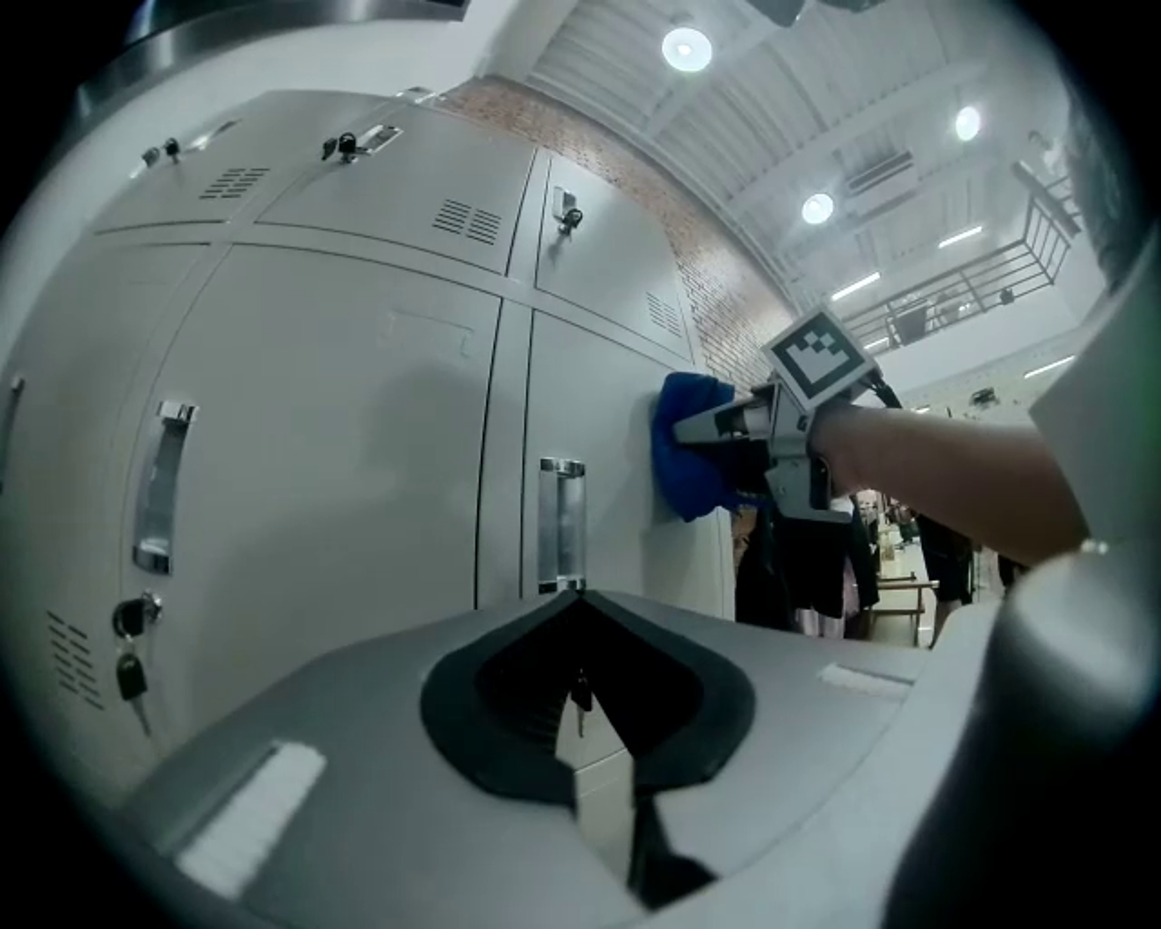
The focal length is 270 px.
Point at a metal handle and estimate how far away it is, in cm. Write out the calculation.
Location: (563, 528)
Edge pixels: (537, 525), (585, 525)
Size in the image = 585 − 537 = 48 px
True size ≈ 3.9 cm
Depth = focal length × true size / size in the image = 270 × 3.9 / 48 = 21.9 cm
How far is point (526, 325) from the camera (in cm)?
23.3
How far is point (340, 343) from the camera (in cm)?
14.4
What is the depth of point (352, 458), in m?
0.139
